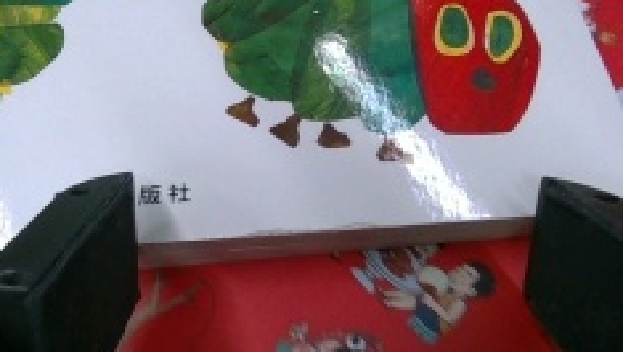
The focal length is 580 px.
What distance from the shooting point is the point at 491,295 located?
10.4 centimetres

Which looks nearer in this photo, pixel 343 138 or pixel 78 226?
pixel 78 226

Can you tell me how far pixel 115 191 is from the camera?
0.272ft

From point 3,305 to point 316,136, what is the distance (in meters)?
0.06

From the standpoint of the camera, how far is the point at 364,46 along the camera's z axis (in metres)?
0.12

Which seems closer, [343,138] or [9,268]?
[9,268]

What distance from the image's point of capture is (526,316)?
9.7cm

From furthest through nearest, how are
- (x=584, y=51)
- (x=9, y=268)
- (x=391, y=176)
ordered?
(x=584, y=51) > (x=391, y=176) > (x=9, y=268)

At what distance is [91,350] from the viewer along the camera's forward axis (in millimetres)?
74

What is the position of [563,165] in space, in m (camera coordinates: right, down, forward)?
(0.043, -0.002, 0.102)

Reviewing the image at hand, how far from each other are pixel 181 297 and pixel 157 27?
6.6 cm

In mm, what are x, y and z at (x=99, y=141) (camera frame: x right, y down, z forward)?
(-41, -7, 107)

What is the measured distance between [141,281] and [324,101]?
0.159ft

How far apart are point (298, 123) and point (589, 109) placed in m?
0.06

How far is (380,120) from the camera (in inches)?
4.32

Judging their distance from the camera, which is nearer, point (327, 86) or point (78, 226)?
point (78, 226)

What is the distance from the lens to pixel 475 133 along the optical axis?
0.351 feet

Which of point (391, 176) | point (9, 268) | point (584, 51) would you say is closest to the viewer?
point (9, 268)

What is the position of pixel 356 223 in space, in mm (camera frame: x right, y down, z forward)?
(7, 8, 97)

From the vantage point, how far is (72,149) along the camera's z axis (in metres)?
0.11

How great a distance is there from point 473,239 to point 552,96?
34 mm

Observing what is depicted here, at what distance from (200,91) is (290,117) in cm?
2.0

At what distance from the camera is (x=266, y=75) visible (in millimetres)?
120
